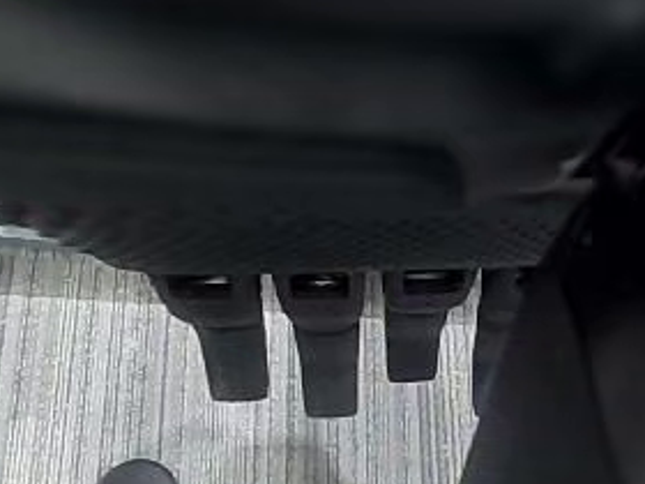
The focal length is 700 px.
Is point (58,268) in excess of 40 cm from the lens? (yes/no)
Yes

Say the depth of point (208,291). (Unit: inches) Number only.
4.9

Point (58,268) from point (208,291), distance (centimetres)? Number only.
55.2

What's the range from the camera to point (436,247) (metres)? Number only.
0.084

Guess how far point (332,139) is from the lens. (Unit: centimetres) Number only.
6.5

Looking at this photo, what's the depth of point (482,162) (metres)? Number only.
0.066

